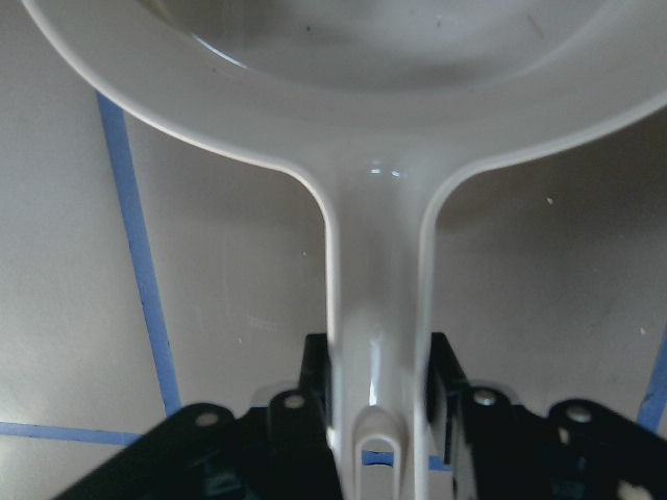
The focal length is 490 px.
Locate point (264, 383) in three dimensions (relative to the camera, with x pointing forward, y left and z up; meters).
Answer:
(0.246, 0.039, -0.068)

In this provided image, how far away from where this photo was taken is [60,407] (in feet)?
0.880

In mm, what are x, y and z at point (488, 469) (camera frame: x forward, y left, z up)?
(80, -24, -36)

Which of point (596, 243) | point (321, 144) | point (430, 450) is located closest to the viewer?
point (321, 144)

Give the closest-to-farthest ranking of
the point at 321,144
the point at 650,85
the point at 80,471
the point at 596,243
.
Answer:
1. the point at 650,85
2. the point at 321,144
3. the point at 596,243
4. the point at 80,471

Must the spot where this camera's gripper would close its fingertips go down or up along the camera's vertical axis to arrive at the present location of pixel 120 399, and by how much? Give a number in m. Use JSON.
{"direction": "down", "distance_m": 0.043}

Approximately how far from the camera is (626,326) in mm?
212

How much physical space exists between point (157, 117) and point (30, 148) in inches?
4.14

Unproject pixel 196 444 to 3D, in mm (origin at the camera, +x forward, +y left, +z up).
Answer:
(96, 29, -39)

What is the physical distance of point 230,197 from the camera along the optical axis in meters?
0.207

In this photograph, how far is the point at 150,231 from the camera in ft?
0.716

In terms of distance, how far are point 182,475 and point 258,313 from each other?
5.41 inches

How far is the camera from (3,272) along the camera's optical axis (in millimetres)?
236

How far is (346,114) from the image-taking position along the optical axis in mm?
176

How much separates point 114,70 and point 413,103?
0.325 ft

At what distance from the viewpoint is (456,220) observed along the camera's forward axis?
20.1 cm

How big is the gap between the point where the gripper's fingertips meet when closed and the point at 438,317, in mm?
69

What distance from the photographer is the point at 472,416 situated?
0.342ft

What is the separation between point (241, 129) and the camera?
155 mm

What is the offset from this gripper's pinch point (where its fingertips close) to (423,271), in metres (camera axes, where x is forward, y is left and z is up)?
(-0.005, -0.014, 0.031)

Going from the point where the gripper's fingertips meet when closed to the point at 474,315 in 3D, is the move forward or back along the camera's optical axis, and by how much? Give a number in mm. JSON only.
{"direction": "forward", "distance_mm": 58}

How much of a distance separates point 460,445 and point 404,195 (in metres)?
0.080

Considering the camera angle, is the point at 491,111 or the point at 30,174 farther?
the point at 30,174

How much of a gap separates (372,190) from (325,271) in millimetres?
67

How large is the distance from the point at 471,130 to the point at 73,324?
0.211 meters

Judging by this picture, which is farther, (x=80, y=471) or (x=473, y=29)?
(x=80, y=471)

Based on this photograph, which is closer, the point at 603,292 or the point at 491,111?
the point at 491,111
